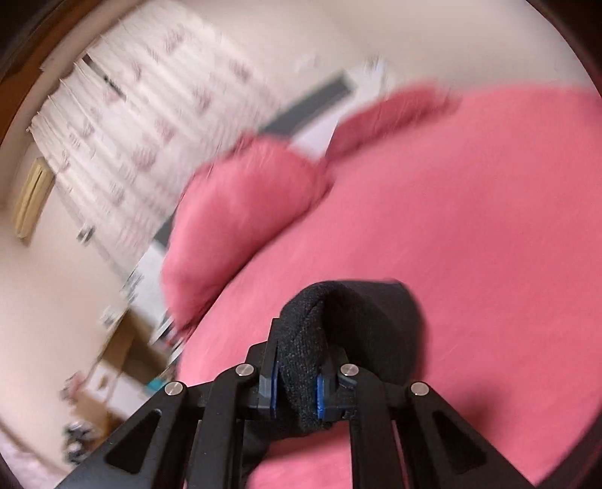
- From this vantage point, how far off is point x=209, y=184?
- 998 mm.
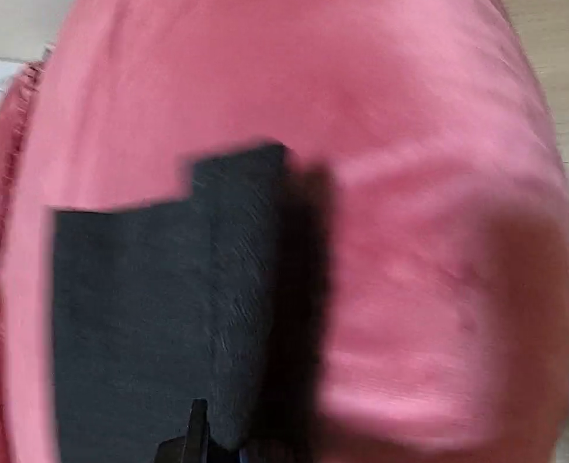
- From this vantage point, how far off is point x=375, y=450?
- 94 mm.
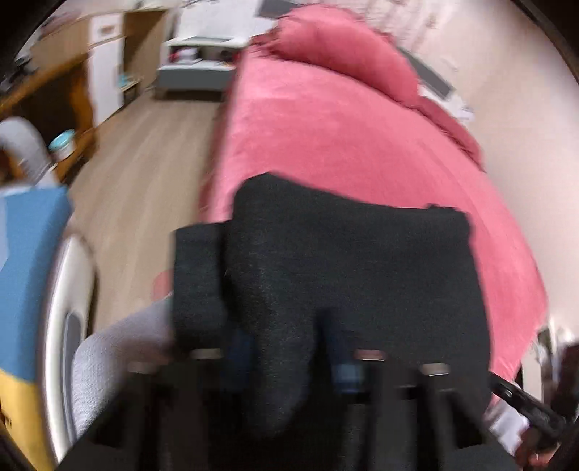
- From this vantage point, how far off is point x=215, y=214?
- 215 mm.
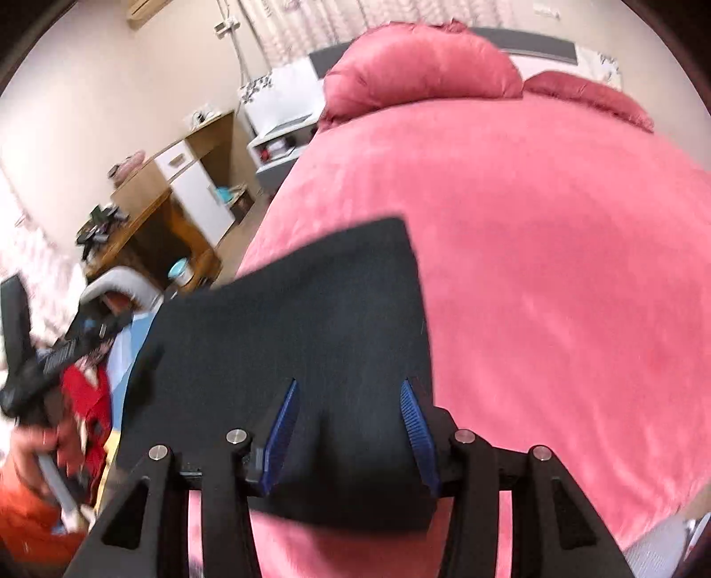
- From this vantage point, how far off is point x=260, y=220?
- 1605 mm.
